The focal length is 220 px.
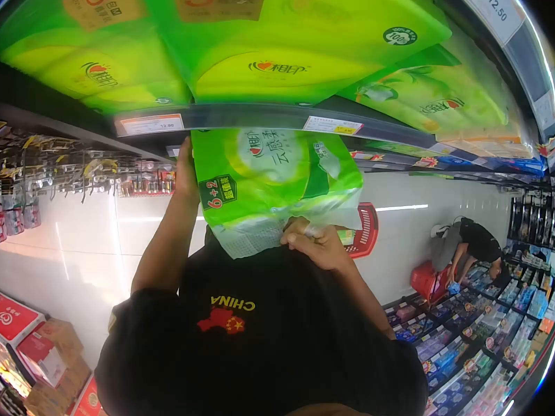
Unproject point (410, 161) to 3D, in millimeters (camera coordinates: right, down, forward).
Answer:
(758, -257, 1031)

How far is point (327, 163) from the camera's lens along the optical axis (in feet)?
1.271

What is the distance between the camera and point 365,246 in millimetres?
1224

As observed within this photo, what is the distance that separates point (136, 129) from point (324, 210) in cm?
34.6

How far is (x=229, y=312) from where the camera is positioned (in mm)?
219

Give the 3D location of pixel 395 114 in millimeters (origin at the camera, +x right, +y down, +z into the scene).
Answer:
(200, -154, 297)

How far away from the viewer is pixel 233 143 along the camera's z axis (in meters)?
0.391

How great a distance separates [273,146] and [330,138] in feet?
0.409

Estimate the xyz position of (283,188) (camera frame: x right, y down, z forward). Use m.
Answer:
(0.009, -0.032, 0.358)

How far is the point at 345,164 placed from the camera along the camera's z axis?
39.3 centimetres

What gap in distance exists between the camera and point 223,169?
1.202 ft

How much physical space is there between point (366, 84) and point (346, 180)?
18.6 centimetres

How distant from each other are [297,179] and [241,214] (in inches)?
4.35

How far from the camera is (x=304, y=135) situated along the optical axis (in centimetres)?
41.6

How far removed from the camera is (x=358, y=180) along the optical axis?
1.272 ft

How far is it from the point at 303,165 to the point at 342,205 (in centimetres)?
10.6

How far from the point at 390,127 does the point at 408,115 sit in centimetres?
5.3

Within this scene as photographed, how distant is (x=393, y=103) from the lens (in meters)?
0.263
